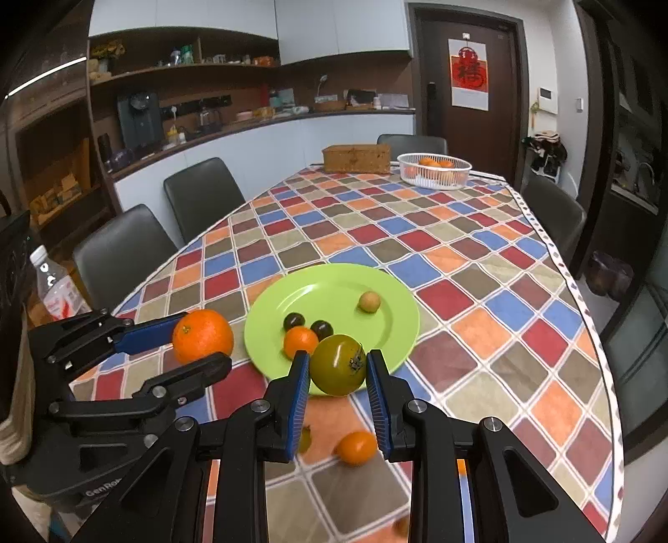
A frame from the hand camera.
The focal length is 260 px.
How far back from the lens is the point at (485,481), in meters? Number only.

0.044

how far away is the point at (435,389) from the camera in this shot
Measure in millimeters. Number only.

245

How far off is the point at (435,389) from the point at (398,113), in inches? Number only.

75.3

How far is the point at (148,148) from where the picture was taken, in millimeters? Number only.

971

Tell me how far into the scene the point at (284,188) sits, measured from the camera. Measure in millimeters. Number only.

833

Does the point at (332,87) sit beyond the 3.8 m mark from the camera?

No

